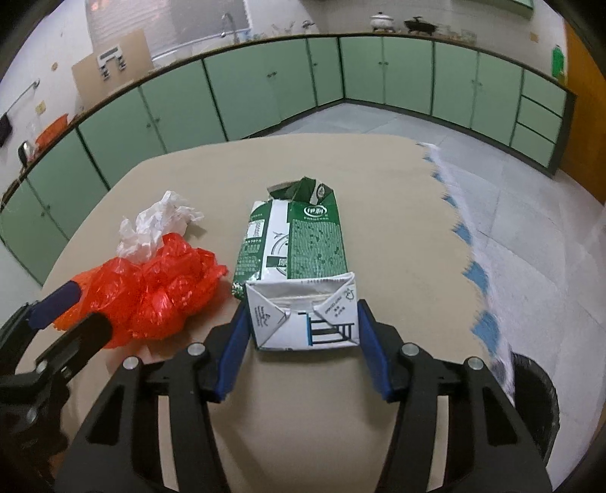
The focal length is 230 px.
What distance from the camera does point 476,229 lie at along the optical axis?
0.484ft

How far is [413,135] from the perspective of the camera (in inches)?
53.71

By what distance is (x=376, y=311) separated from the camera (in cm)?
12.7

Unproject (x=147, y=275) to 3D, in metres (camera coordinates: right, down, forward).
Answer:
(-0.099, 0.017, 0.122)

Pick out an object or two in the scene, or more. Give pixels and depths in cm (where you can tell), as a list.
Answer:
- black trash bin (538, 398)
- white crumpled tissue (152, 224): 15.0 cm
- tan table (341, 175): 21.9 cm
- crumpled red plastic bag (152, 288): 12.0 cm

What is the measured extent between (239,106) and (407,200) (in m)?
1.613

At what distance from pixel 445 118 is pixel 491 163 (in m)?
0.610

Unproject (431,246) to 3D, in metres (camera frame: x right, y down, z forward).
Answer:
(0.089, -0.002, 0.147)

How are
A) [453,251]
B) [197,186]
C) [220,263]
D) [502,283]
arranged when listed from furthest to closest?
[502,283] > [197,186] > [220,263] > [453,251]

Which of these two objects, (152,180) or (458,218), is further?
(152,180)

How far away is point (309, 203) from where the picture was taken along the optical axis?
6.79 inches

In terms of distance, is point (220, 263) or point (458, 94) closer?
point (220, 263)

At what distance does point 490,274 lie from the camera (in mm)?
121

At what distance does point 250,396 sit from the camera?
10.5 cm

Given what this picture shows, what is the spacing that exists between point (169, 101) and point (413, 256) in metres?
1.529

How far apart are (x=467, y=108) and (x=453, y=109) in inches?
5.31

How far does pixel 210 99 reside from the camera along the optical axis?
1.193 metres

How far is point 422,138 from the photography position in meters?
1.323
